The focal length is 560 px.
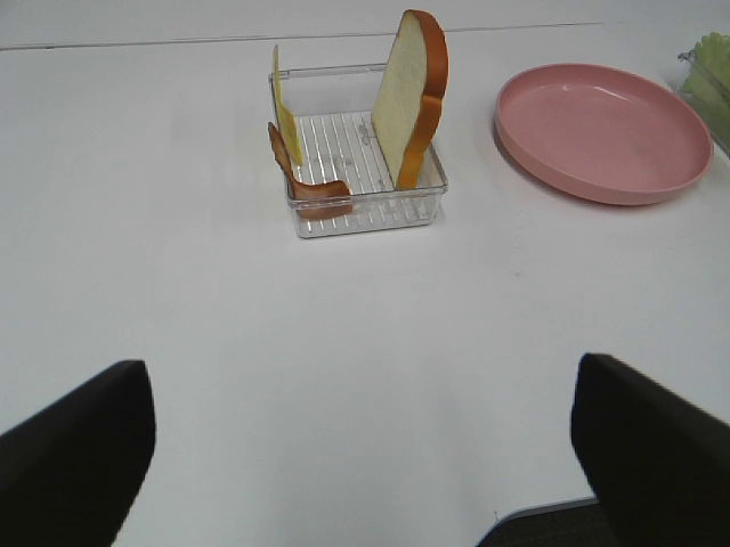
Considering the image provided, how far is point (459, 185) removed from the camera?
0.536 m

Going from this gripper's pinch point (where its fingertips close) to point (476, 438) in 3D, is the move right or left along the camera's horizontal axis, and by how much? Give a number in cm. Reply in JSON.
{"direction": "right", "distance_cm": 7.5}

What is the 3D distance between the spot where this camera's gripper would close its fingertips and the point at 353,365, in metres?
0.288

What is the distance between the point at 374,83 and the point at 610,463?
20.57 inches

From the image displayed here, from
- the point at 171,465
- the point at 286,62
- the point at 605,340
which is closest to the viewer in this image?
the point at 171,465

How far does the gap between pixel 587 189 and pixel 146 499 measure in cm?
42.5

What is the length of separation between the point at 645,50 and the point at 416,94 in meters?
0.421

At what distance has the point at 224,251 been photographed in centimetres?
46.8

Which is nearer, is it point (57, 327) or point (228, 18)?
point (57, 327)

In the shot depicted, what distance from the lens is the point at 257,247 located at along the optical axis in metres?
0.472

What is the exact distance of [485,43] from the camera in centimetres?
71.2

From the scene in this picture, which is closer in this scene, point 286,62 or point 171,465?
point 171,465

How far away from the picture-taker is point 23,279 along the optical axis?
439mm

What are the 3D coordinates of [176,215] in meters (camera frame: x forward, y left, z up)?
(0.492, 0.163, 0.028)

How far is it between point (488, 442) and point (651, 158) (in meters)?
0.356

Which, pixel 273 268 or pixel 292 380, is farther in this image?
pixel 273 268

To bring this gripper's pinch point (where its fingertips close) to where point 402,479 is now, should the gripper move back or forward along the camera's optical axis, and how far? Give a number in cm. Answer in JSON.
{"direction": "forward", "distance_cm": 23.3}

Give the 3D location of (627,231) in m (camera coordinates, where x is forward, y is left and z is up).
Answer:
(0.506, -0.237, 0.015)

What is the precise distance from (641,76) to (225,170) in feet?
1.487

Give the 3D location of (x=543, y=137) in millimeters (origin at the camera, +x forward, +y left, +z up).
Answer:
(582, -186, 115)

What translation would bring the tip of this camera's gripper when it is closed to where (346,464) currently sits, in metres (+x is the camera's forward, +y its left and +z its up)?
(0.237, 0.011, -0.105)

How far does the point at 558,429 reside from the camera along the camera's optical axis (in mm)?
381

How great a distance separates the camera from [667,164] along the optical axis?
22.03 inches

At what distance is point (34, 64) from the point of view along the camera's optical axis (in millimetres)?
628

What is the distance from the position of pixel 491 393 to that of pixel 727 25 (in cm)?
69.3

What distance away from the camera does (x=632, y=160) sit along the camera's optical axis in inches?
22.19

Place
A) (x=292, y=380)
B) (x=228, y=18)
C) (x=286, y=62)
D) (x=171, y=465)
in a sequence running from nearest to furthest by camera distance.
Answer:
(x=171, y=465) < (x=292, y=380) < (x=286, y=62) < (x=228, y=18)
